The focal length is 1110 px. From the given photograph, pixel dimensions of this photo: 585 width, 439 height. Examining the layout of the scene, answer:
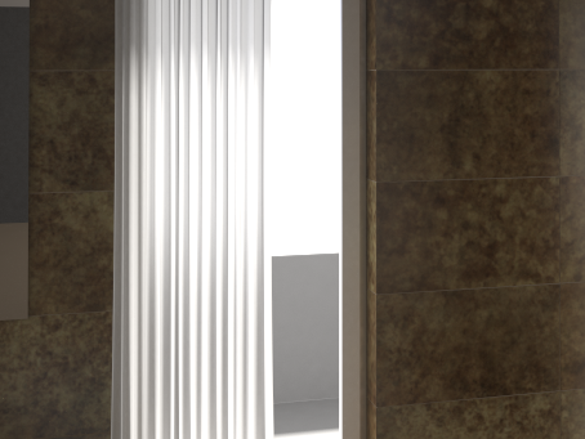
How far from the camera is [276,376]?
6273 mm

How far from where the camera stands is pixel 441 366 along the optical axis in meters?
3.68

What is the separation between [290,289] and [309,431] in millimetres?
801

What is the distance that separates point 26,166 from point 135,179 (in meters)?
0.31

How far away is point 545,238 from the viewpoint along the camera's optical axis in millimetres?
3698

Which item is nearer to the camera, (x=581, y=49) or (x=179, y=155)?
(x=179, y=155)

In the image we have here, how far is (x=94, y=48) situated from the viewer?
10.9ft

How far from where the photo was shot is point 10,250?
132 inches

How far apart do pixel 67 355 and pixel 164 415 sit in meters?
0.33

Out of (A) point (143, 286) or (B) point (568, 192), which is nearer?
(A) point (143, 286)

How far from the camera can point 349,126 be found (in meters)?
3.62

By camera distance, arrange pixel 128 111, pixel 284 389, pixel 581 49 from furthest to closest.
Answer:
pixel 284 389 → pixel 581 49 → pixel 128 111

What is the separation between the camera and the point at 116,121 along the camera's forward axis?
11.0ft

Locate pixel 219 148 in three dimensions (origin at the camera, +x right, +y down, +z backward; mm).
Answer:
(-221, -220, -3445)

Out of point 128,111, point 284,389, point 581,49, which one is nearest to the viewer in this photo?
point 128,111

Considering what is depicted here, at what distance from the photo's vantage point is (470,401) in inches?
146

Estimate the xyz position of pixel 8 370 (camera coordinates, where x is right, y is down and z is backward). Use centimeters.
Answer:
(-81, 42, -342)

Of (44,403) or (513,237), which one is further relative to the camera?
(513,237)

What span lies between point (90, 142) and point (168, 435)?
0.90 meters

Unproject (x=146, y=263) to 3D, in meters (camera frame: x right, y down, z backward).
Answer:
(-0.43, 0.12, -3.41)

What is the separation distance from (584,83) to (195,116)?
1305mm

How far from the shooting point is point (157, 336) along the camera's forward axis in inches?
137

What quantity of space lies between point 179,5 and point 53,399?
1.21 m
